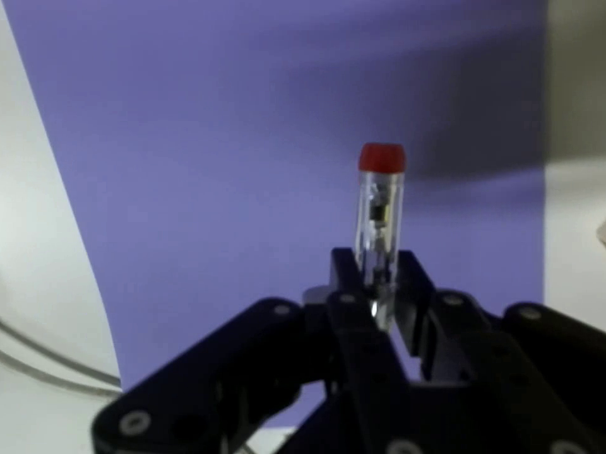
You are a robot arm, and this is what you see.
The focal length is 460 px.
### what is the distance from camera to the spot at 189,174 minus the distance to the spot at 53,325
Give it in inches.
-2.2

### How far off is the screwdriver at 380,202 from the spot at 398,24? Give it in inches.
4.2

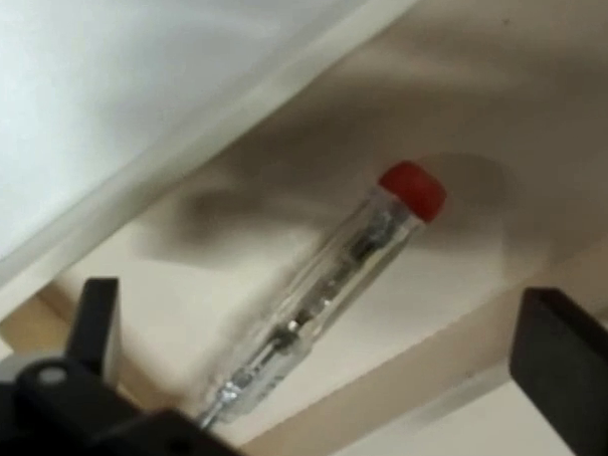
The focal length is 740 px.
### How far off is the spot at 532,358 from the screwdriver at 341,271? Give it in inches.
2.0

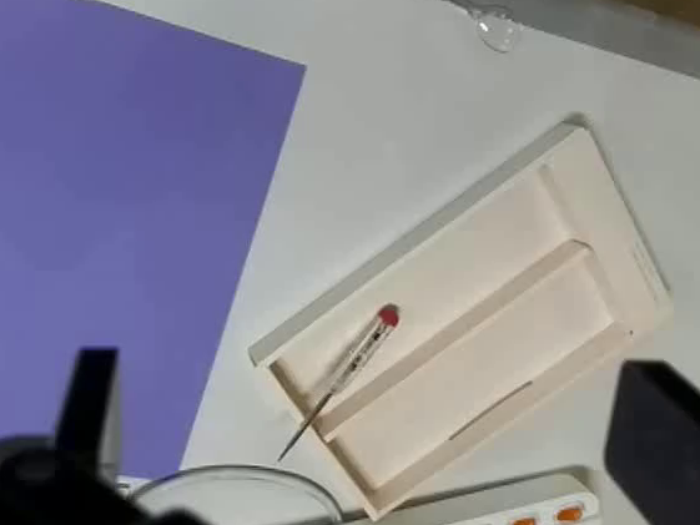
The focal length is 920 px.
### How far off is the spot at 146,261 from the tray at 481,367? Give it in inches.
11.1

